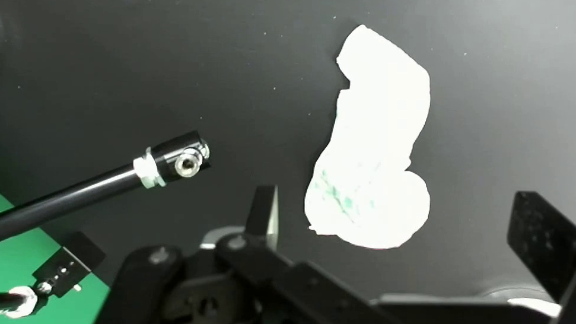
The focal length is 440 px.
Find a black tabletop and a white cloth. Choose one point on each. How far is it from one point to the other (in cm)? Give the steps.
Black tabletop: at (128, 58), depth ~ 45.8 cm
White cloth: at (374, 137), depth ~ 46.6 cm
Gap in the image plane ~ 27.3 cm
Depth gap = 46.6 - 45.8 = 0.8 cm
Distance = sqrt(gap in the image plane**2 + depth gap**2) = sqrt(27.3**2 + 0.8**2) = 27.3 cm
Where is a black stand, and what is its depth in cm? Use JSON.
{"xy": [72, 197], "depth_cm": 31.6}
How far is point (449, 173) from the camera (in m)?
0.477
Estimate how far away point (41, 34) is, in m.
0.456
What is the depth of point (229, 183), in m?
0.498
